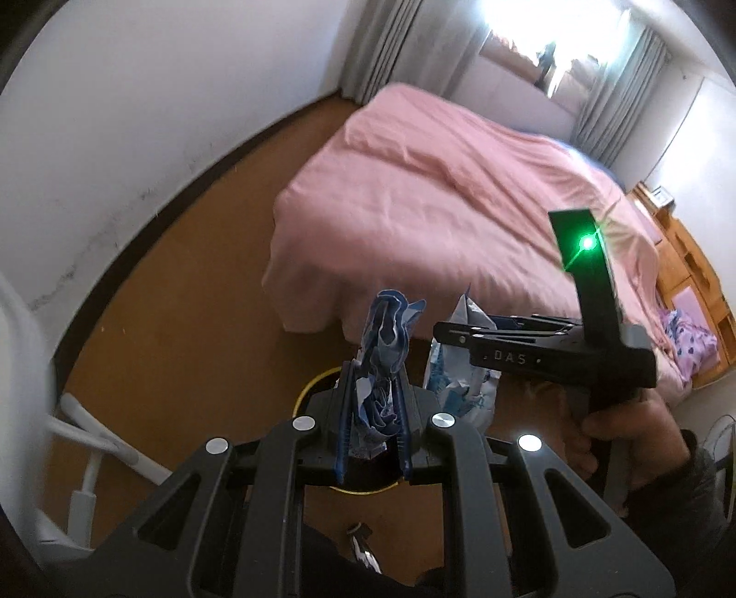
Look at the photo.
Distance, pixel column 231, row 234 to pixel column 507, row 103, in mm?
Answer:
Approximately 2605 mm
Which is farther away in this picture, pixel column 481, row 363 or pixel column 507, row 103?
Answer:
Pixel column 507, row 103
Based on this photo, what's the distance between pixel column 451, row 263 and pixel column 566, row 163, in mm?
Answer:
Approximately 1714 mm
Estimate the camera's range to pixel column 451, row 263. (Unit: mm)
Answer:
Approximately 484 mm
